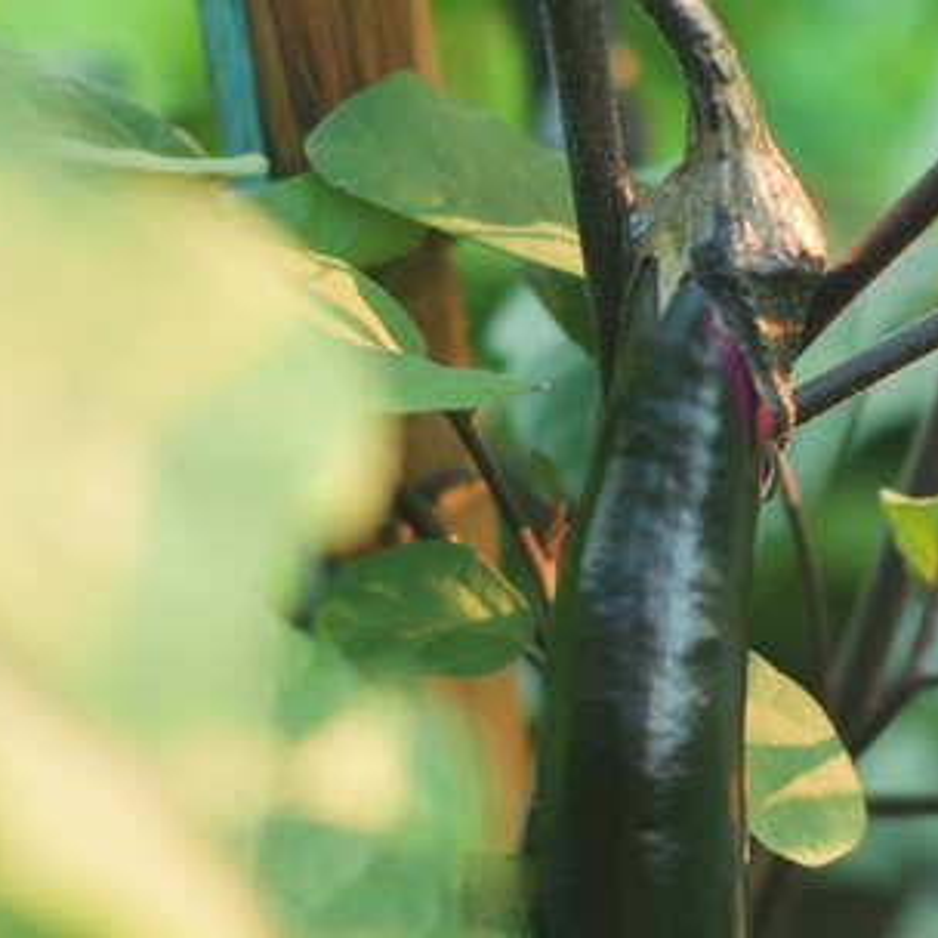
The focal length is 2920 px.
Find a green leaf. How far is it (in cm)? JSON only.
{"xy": [448, 171], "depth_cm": 55.6}
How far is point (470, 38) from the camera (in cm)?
84.7
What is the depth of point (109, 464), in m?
0.33
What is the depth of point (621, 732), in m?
0.45
